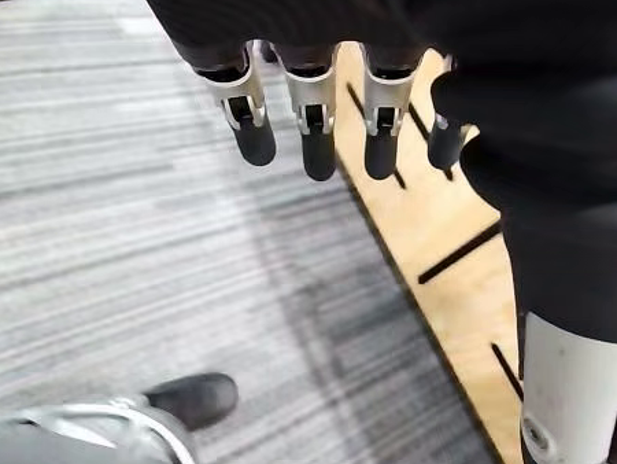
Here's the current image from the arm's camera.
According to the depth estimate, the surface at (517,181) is seven centimetres from the camera.
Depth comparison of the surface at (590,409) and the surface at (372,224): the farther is the surface at (372,224).
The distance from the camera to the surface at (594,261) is six centimetres.
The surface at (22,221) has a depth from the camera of sixty-two centimetres.
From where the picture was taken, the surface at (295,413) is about fifty-seven centimetres away.
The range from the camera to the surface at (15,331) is fifty-five centimetres.
